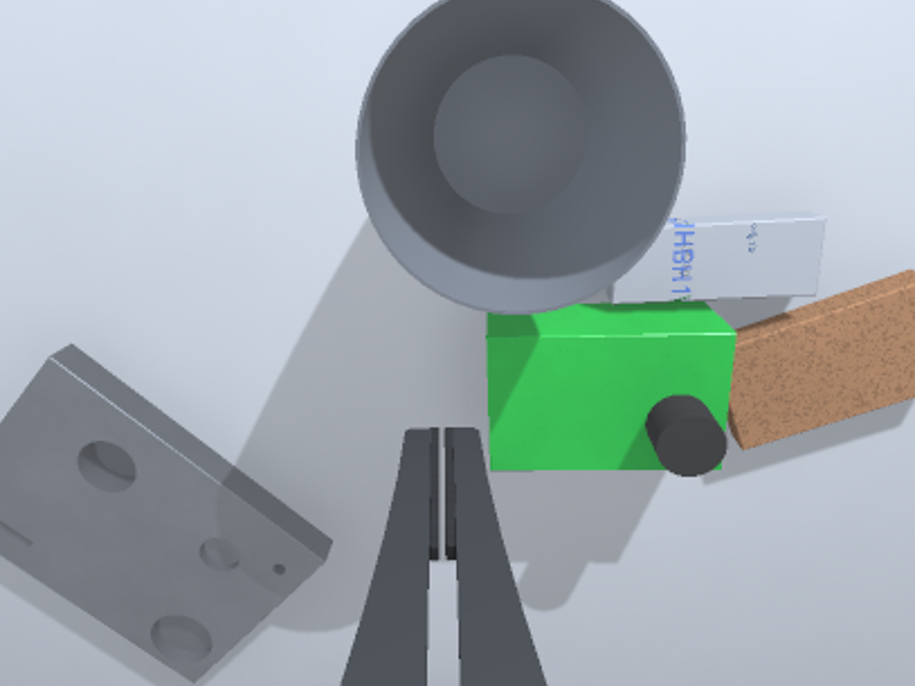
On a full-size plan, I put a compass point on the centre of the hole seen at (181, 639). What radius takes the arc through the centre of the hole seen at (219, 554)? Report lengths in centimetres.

7

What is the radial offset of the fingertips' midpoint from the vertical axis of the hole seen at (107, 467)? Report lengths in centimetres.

22

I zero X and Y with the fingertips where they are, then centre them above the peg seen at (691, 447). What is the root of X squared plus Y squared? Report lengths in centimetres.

11

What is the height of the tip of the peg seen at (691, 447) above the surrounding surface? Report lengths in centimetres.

2

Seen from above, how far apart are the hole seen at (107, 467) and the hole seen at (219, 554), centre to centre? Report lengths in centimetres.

8

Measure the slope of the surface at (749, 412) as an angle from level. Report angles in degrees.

0

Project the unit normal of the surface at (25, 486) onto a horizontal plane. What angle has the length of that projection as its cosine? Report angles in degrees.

90

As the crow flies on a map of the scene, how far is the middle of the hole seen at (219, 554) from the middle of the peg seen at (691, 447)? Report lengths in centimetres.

25

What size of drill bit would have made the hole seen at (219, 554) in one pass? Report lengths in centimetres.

2

